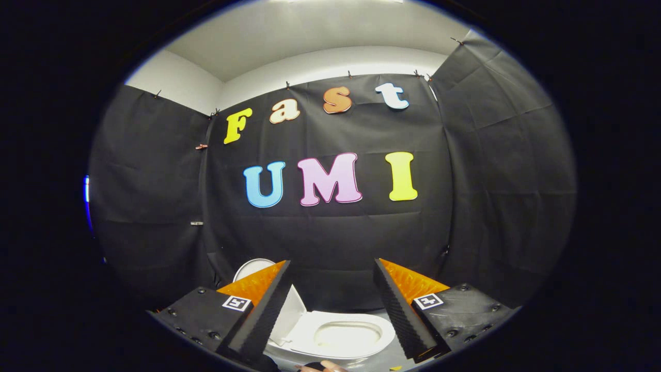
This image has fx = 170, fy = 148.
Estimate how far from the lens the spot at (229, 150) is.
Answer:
111.4 centimeters
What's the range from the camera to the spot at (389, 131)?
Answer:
89.2 centimeters
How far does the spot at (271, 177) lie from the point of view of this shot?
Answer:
99.7 centimeters
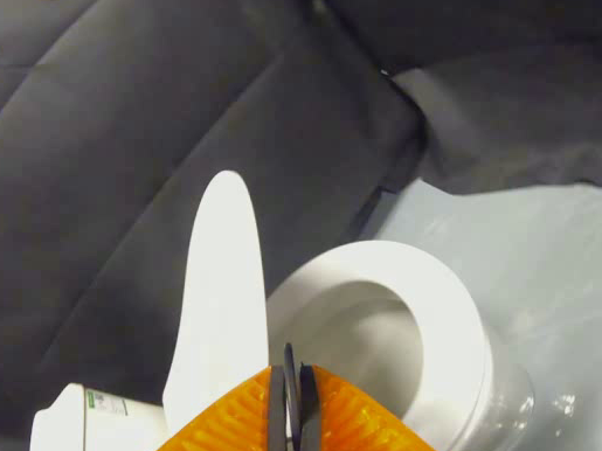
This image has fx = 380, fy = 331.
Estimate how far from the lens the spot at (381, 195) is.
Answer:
92.1 centimeters
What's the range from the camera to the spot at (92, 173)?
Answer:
61.1 centimeters
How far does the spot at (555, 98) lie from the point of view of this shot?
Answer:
58.7 centimeters
